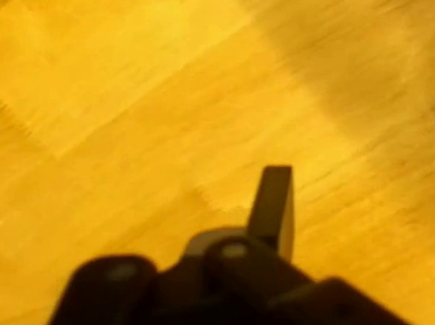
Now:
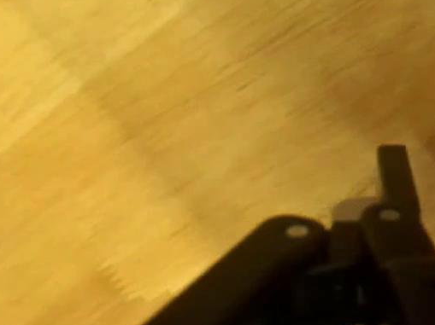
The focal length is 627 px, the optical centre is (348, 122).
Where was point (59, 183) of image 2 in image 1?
[167, 129]
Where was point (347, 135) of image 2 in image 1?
[366, 107]
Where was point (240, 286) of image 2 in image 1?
on the gripper
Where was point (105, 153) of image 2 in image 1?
[199, 110]
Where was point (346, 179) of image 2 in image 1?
[363, 137]
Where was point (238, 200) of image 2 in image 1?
[289, 147]
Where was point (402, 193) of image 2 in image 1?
on the gripper
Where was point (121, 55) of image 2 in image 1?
[212, 46]
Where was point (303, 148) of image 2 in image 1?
[335, 115]
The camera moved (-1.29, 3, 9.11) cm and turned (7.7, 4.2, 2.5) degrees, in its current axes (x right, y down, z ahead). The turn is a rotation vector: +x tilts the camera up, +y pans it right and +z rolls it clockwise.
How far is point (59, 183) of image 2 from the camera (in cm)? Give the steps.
Same point in image 1: (167, 129)
Lens distortion: small
Without the rotation = (167, 129) rotated by (-7.7, -4.2, -2.5) degrees = (116, 224)
Parallax in x = 116 - 59 = 57 px
Pixels from centre = 116 - 348 = -232 px
Depth = (focal length * move right - pixels from centre * move ahead) / parallax = (627 * (-1.29) - (-232) * 9.11) / 57 = (-808.83 - (-2113.52)) / 57 = 1304.69 / 57 = 22.9 cm
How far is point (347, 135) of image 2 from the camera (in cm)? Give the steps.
Same point in image 1: (366, 107)
Lens distortion: small
Without the rotation = (366, 107) rotated by (-7.7, -4.2, -2.5) degrees = (321, 192)
Parallax in y = 192 - 135 = 57 px
Pixels from centre = 192 - 122 = 70 px
Depth = (focal length * move down - pixels from centre * move ahead) / parallax = (627 * 3 - 70 * 9.11) / 57 = (1881 - 637.7) / 57 = 1243.3 / 57 = 21.8 cm
